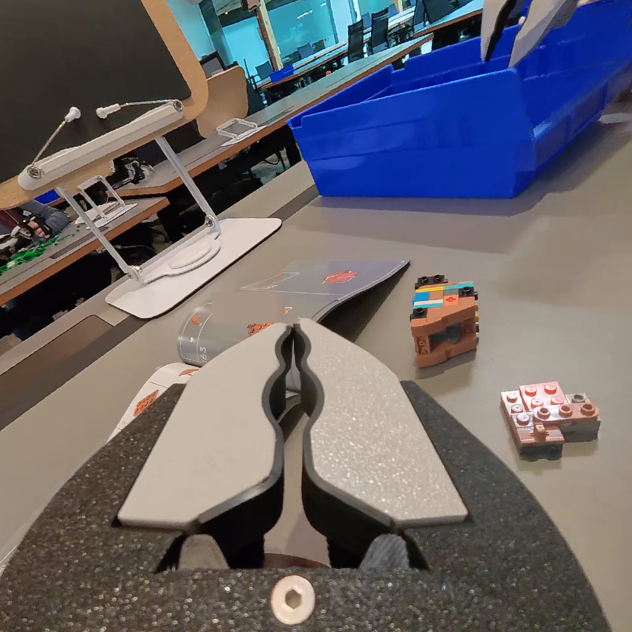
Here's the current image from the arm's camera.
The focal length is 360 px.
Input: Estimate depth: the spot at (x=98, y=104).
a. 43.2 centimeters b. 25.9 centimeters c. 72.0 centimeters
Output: a
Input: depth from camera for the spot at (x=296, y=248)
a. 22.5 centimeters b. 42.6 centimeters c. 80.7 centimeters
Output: b
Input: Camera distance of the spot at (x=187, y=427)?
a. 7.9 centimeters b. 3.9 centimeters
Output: a
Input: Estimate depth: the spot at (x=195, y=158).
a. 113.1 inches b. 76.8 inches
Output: b
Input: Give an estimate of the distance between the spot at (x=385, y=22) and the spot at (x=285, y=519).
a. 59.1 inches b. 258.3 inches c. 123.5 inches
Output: b
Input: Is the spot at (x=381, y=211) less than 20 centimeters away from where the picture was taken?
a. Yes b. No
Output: b
